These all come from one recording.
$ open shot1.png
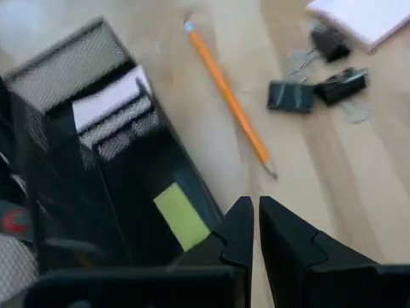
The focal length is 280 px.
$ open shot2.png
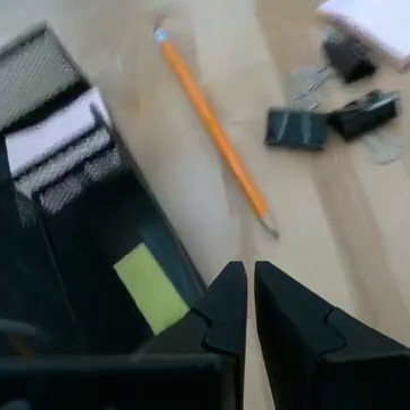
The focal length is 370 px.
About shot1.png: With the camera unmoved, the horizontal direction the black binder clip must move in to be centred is left.
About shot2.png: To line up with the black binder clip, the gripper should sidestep right.
